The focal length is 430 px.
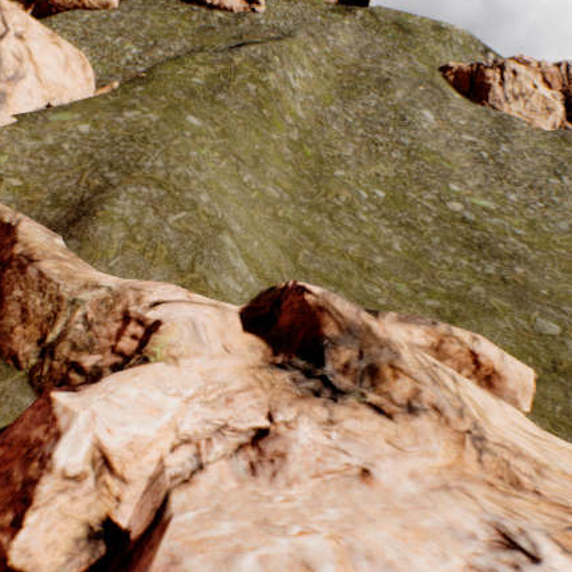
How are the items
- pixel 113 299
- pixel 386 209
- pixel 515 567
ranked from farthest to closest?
pixel 386 209 > pixel 113 299 > pixel 515 567

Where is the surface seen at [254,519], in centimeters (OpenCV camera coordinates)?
(-59, 419, 769)

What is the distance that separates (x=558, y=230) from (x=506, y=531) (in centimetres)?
2925

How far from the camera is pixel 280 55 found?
138 feet

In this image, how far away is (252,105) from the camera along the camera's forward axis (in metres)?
33.7

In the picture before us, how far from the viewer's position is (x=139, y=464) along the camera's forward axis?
9.15m

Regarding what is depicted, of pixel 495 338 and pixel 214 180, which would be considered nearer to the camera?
pixel 495 338

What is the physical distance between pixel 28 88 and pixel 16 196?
36.3ft

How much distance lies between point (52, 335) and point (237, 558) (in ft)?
36.1

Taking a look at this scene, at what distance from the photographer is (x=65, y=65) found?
29.5 m

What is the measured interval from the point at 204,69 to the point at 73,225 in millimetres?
23536

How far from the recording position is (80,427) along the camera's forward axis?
8.81 metres

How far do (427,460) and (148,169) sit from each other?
18789mm

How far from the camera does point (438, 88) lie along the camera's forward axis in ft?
176

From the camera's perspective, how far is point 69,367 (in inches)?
515

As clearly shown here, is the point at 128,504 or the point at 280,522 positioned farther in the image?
the point at 128,504

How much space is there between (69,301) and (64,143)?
517 inches

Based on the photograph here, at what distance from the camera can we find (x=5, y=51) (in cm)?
2460

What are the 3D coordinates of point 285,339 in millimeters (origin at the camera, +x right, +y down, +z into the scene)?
(-76, 2023, 16143)

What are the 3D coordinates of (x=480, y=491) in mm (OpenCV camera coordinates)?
(4361, 4634, 10001)

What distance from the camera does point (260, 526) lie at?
7.30 metres

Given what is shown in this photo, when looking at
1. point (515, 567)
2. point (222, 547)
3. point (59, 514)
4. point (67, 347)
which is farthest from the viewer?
point (67, 347)

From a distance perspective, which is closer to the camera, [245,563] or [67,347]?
[245,563]
